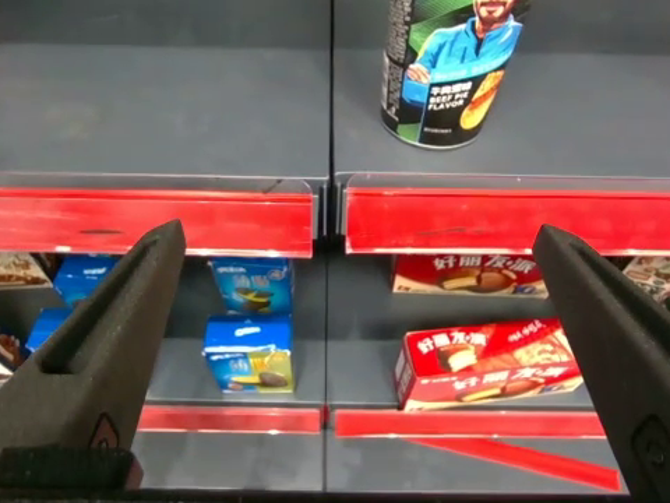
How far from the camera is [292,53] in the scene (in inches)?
13.55

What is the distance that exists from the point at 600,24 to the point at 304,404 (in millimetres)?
501

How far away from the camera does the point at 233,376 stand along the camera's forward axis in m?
0.530

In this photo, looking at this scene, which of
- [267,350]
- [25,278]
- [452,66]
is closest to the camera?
[452,66]

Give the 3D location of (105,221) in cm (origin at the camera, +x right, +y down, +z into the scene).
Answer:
(-13.5, -1.8, 26.7)

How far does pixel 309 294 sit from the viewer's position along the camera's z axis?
672 millimetres

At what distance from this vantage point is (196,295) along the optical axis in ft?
2.106

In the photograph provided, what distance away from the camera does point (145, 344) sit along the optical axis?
0.094 metres

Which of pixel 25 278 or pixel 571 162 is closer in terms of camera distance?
pixel 571 162

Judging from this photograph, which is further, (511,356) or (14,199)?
(511,356)

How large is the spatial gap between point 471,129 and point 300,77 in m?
0.127

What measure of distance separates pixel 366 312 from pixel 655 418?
579mm

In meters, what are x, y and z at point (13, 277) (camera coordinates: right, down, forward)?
(-0.448, 0.036, 0.627)

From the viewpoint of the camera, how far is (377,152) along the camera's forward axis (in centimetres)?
28.5

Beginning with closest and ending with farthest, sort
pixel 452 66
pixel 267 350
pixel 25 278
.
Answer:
pixel 452 66
pixel 267 350
pixel 25 278

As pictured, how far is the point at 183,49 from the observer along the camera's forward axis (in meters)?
0.342

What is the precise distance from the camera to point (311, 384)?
23.35 inches

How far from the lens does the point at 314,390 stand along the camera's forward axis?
23.20 inches

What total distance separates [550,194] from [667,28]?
0.236m

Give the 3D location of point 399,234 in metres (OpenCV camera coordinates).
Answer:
(0.040, -0.011, 0.284)

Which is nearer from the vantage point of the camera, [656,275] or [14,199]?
[14,199]

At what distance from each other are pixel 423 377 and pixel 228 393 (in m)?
0.242

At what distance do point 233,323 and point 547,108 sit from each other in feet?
1.180
